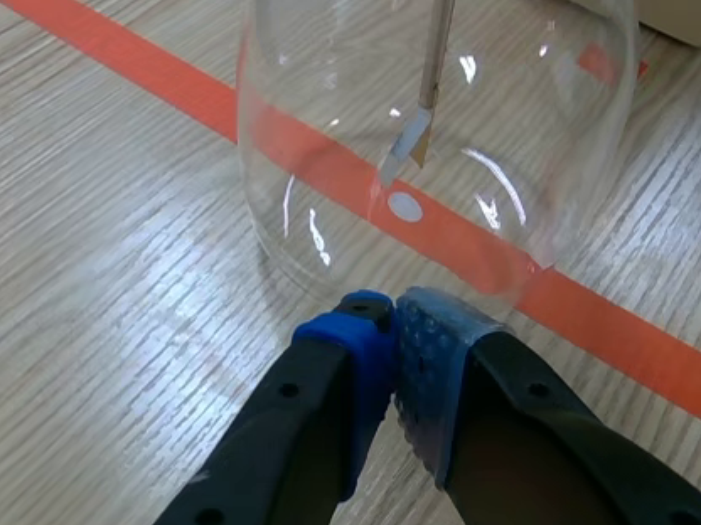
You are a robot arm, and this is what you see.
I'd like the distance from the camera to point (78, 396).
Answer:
That's 165 mm.
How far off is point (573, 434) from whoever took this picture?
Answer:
94 mm from the camera.
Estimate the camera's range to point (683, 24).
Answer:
Looks like 260 mm.
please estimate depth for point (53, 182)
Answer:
Around 205 mm.
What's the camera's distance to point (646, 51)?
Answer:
Its depth is about 264 mm.
